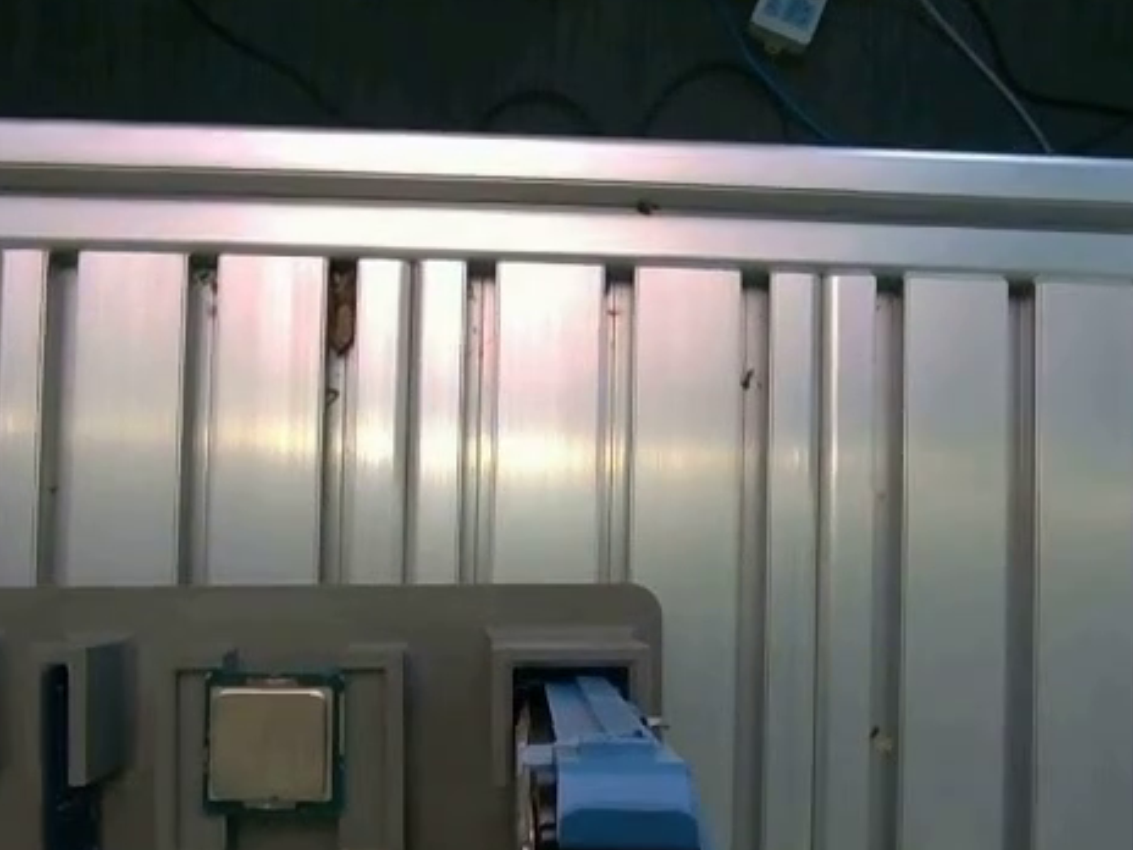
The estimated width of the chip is 3.3 centimetres.
